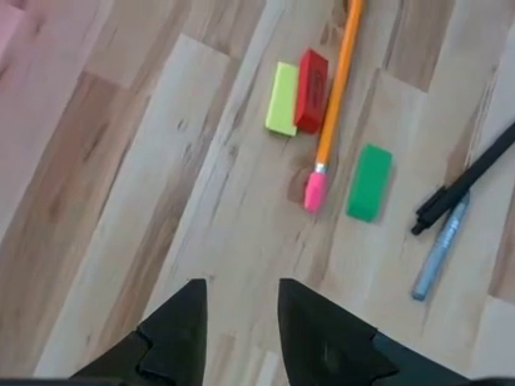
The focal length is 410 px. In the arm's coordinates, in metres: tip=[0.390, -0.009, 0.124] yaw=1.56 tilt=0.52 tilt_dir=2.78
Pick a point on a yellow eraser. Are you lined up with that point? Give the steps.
Yellow eraser: pixel (282, 99)
Going straight down, the gripper lands at: (184, 293)
Error right in the image ≈ 0.063 m
Error up in the image ≈ 0.125 m
Image right, in the arm's axes = (cos(yaw), sin(yaw)) = (cos(1.56), sin(1.56)) = (0.011, 1.000)
Image up, in the arm's axes = (-sin(yaw), cos(yaw)) = (-1.000, 0.011)
Move = error right × image right + error up × image up = 0.063 × (0.011, 1.000) + 0.125 × (-1.000, 0.011) = (-0.124, 0.064) m
Goal = tip + move = (0.390, -0.009) + (-0.124, 0.064) = (0.266, 0.055) m
Distance to move = √((-0.124)² + 0.064²) = 0.140 m
Lined up (within 0.02 m)? 0.140 ≥ 0.02, so no
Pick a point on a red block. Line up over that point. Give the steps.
Red block: pixel (312, 89)
Going straight down, the gripper lands at: (184, 293)
Error right in the image ≈ 0.079 m
Error up in the image ≈ 0.129 m
Image right, in the arm's axes = (cos(yaw), sin(yaw)) = (cos(1.56), sin(1.56)) = (0.011, 1.000)
Image up, in the arm's axes = (-sin(yaw), cos(yaw)) = (-1.000, 0.011)
Move = error right × image right + error up × image up = 0.079 × (0.011, 1.000) + 0.129 × (-1.000, 0.011) = (-0.128, 0.080) m
Goal = tip + move = (0.390, -0.009) + (-0.128, 0.080) = (0.262, 0.071) m
Distance to move = √((-0.128)² + 0.080²) = 0.151 m
Lined up already (within 0.02 m)? 0.151 ≥ 0.02, so no
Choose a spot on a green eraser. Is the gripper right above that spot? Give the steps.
Green eraser: pixel (369, 184)
Going straight down, the gripper lands at: (184, 293)
Error right in the image ≈ 0.122 m
Error up in the image ≈ 0.070 m
Image right, in the arm's axes = (cos(yaw), sin(yaw)) = (cos(1.56), sin(1.56)) = (0.011, 1.000)
Image up, in the arm's axes = (-sin(yaw), cos(yaw)) = (-1.000, 0.011)
Move = error right × image right + error up × image up = 0.122 × (0.011, 1.000) + 0.070 × (-1.000, 0.011) = (-0.069, 0.123) m
Goal = tip + move = (0.390, -0.009) + (-0.069, 0.123) = (0.321, 0.114) m
Distance to move = √((-0.069)² + 0.123²) = 0.141 m
Lined up (within 0.02 m)? 0.141 ≥ 0.02, so no
